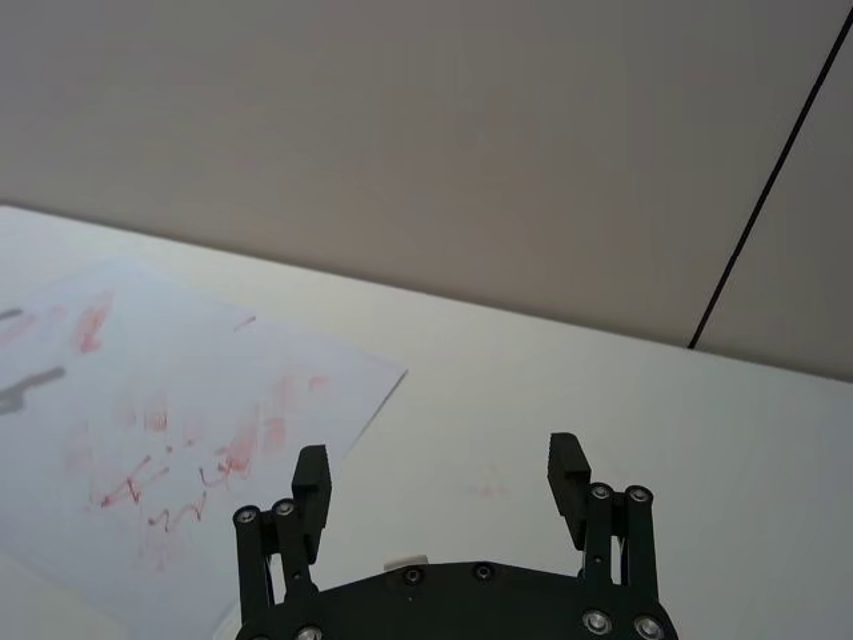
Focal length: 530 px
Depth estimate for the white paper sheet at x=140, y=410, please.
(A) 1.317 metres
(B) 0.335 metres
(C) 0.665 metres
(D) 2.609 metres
B
